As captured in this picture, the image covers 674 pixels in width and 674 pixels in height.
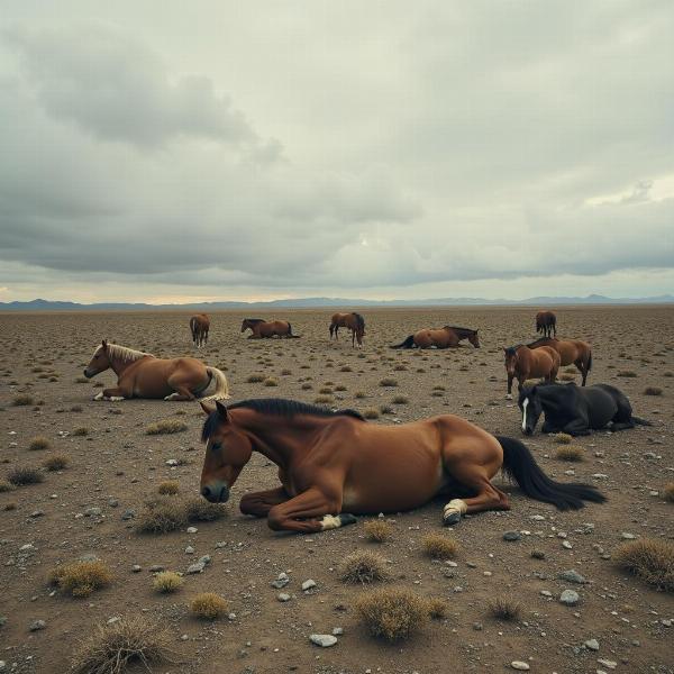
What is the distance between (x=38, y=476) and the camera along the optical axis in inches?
319

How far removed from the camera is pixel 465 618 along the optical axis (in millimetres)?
4184

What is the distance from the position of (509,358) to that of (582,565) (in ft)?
32.4

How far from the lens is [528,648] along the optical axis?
3.77m

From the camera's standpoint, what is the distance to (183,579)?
4.96 meters

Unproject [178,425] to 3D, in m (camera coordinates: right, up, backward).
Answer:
(-3.93, -2.18, -11.40)

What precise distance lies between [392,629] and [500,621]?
3.41 ft

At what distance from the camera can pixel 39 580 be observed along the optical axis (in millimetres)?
5090

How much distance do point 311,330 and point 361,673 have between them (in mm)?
49418

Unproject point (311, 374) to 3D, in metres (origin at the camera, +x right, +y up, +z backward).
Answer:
(-1.12, -1.67, -20.52)

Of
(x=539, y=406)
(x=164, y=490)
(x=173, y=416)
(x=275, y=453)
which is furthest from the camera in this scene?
(x=173, y=416)

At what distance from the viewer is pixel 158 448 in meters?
9.99

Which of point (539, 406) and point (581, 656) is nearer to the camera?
point (581, 656)

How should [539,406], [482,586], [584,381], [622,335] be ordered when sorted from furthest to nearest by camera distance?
[622,335] > [584,381] > [539,406] > [482,586]

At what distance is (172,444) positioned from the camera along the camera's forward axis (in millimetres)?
10320

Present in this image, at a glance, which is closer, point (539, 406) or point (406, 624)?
point (406, 624)

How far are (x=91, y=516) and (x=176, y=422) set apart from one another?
4787 mm

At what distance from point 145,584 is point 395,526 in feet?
9.92

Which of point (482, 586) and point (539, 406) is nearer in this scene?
point (482, 586)

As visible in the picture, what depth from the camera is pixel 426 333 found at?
1214 inches

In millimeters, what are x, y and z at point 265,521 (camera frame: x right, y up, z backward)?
(-975, -2527, -6309)

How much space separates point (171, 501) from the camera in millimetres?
6695

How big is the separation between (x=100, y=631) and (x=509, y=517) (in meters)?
4.88
